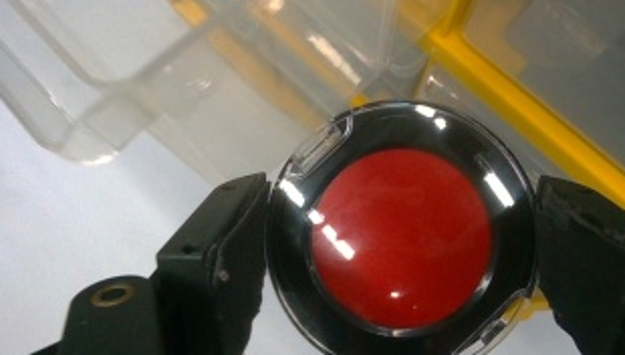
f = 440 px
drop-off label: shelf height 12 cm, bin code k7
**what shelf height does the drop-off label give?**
12 cm

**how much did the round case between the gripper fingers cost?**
i can't tell its price from the photo.

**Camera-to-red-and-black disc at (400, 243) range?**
85 mm

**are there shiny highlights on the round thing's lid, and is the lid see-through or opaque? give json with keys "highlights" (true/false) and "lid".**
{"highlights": true, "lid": "see-through"}

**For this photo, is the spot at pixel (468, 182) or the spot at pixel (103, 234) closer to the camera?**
the spot at pixel (468, 182)

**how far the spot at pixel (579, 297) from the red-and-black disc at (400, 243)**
34 mm

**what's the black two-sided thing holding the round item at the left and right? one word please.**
gripper

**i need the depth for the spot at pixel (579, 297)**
75 mm

